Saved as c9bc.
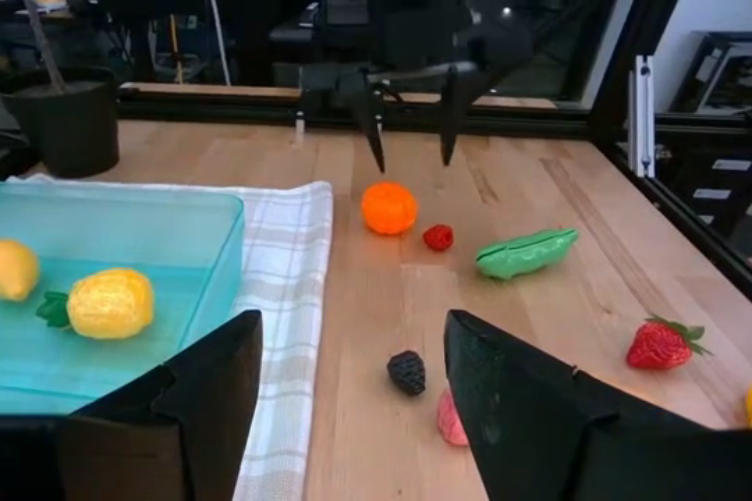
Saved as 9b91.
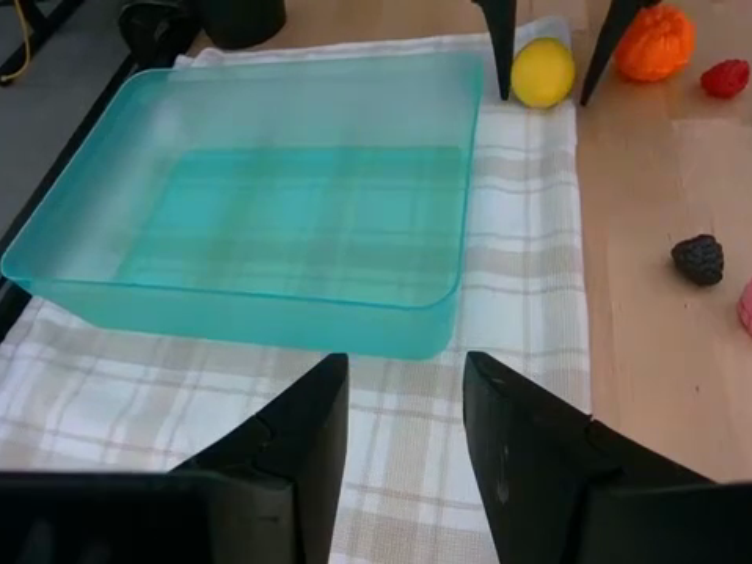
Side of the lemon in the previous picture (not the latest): left.
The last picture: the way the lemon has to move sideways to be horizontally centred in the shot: left.
